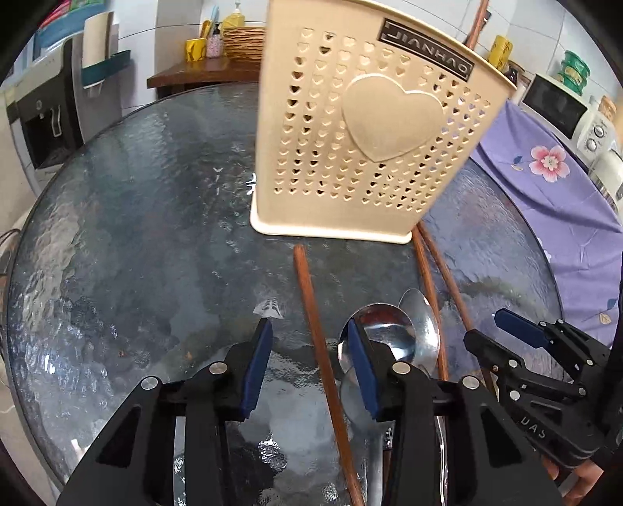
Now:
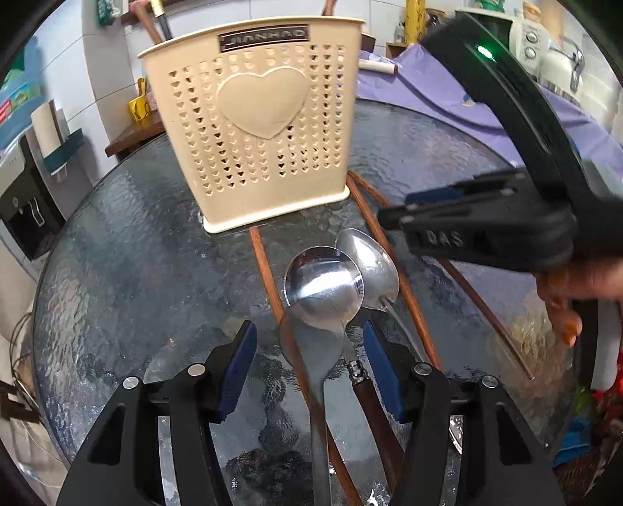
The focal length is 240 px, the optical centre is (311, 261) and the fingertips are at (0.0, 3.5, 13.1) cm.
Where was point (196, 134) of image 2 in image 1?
[298, 119]
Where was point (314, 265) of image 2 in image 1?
[382, 323]
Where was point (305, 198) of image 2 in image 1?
[371, 230]
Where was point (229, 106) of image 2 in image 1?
[354, 107]
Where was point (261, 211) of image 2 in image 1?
[322, 228]
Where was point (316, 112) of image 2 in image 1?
[431, 154]
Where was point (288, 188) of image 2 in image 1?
[361, 215]
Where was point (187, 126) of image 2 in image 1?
[292, 105]
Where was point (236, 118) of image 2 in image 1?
[353, 124]
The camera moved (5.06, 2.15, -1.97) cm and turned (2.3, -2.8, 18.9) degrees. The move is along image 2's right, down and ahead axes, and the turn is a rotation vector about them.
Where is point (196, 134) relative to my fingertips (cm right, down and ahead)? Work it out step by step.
Match in image 1: (298, 119)
Lens distortion: too large to triangulate
Estimated depth ≈ 12.4 cm
Right of the camera ≈ -7.3 cm
Down from the camera ≈ -8.1 cm
From the fingertips = (right, down, depth) − fingertips = (-7.3, -8.1, 12.4) − (0.0, 3.5, 13.1) = (-7.3, -11.6, -0.7) cm
Is that point where the fingertips would close? no
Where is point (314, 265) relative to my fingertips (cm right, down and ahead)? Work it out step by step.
Match in image 1: (382, 323)
Lens distortion: small
Corrected for the turn = (382, 323) rotated by (-2.3, 2.8, -18.9) degrees = (414, 305)
Disparity in x = 414 − 314 = 100 px
Pixels from centre = 414 − 311 = 103 px
Depth = (focal length × move right − pixels from centre × move ahead) ÷ disparity = (240 × 5.06 − 103 × (-1.97)) ÷ 100 = (1214.4 − (-202.91)) ÷ 100 = 1417.31 ÷ 100 = 14.2 cm
Right of the camera = (x − centre x) × depth ÷ focal length = (314 − 311) × 14.2 ÷ 240 = 0.2 cm
Down from the camera = (y − centre y) × depth ÷ focal length = (265 − 261) × 14.2 ÷ 240 = 0.2 cm
From the fingertips = (right, down, depth) − fingertips = (0.2, 0.2, 14.2) − (0.0, 3.5, 13.1) = (0.2, -3.3, 1.1) cm
Is that point where the fingertips would close? no
